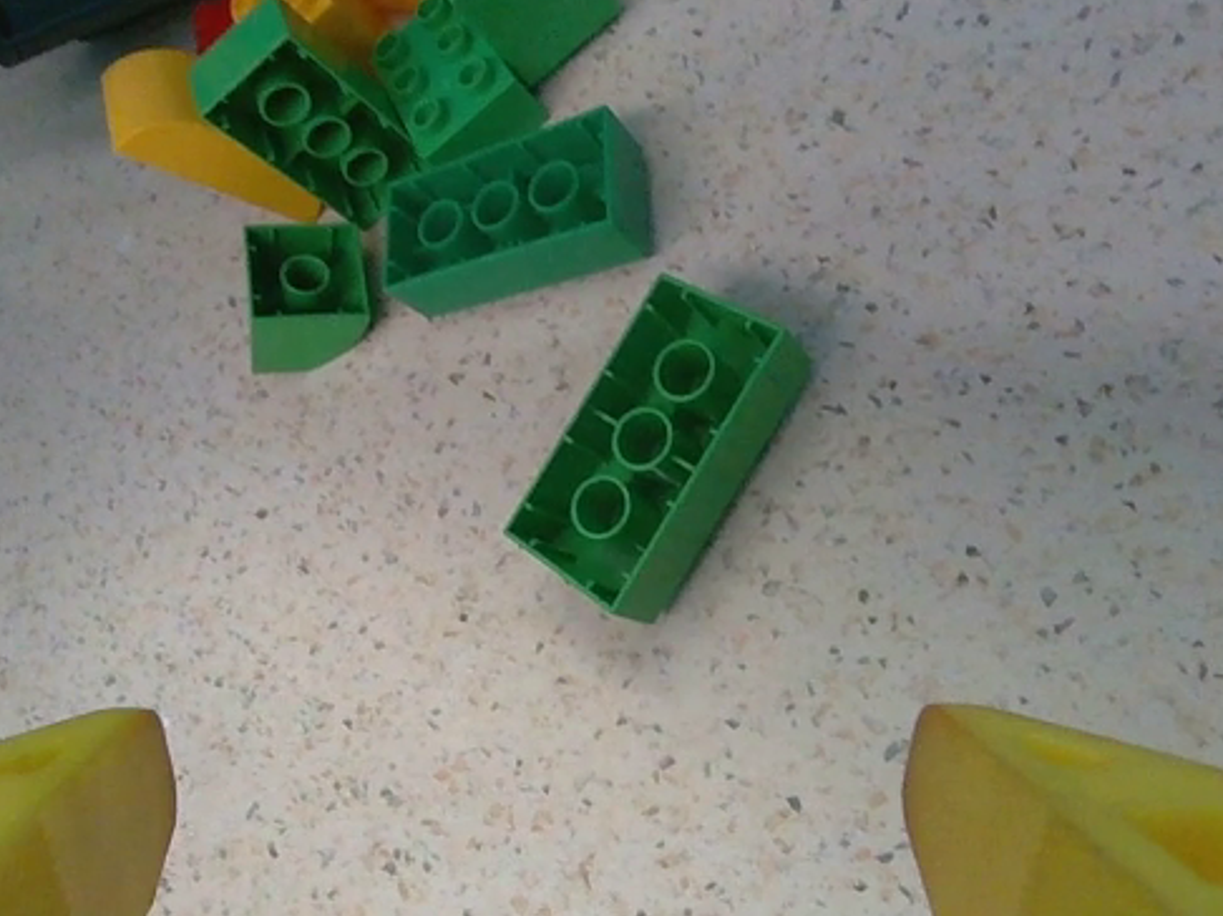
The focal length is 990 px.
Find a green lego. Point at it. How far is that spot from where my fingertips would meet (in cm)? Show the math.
Where the fingertips would meet: pixel (536, 758), depth ≈ 9.3 cm
Green lego: pixel (700, 383), depth ≈ 20.8 cm
Ahead = object depth - fingertip depth = 20.8 - 9.3 = 11.5 cm
Right of the fingertips ≈ 3.6 cm
Down from the fingertips ≈ -3.6 cm
Distance = √(ahead² + right² + down²) = √(11.5² + 3.6² + (-3.6)²) = 12.6 cm
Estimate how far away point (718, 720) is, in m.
0.19
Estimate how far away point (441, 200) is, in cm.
24.6
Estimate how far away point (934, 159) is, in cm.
20.6
